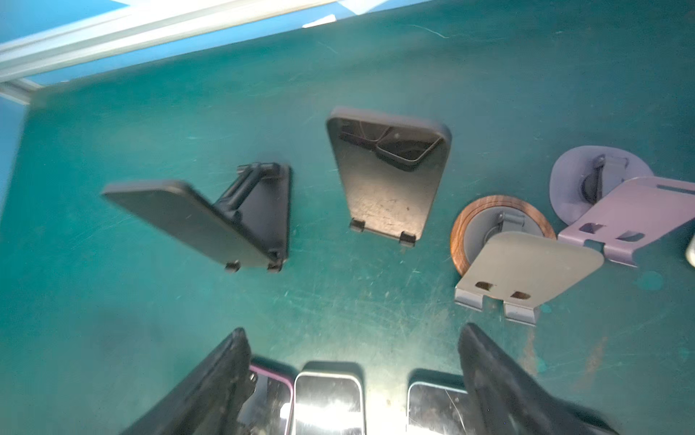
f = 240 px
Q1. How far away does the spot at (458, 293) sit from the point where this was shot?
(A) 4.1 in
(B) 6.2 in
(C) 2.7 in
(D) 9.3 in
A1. D

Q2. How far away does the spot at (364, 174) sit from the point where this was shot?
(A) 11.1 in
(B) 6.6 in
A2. B

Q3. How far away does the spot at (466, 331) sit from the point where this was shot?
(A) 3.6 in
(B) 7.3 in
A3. A

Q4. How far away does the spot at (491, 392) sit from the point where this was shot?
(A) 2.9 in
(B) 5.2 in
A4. A

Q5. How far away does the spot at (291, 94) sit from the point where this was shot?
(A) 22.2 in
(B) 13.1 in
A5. B

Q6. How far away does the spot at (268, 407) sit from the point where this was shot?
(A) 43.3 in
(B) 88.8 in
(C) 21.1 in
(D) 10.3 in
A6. D

